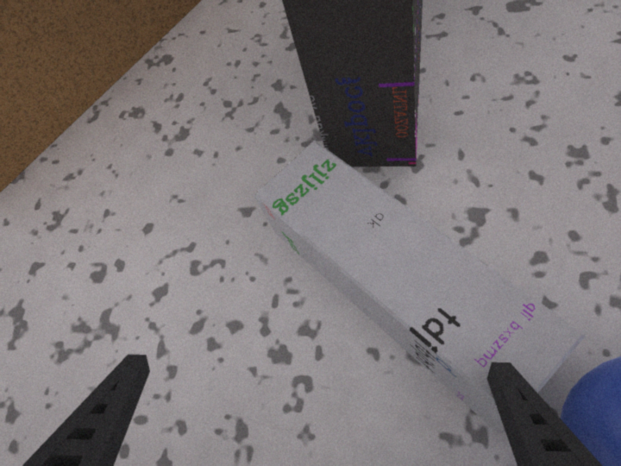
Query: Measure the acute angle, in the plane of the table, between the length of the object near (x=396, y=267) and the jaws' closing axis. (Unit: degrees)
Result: 45
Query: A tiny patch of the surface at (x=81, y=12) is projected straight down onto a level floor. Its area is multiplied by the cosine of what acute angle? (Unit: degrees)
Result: 90
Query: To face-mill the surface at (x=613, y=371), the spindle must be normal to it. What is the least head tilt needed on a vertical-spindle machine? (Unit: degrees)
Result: 62
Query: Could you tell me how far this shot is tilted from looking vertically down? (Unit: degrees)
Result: 30
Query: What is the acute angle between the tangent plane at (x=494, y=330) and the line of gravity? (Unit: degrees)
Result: 90
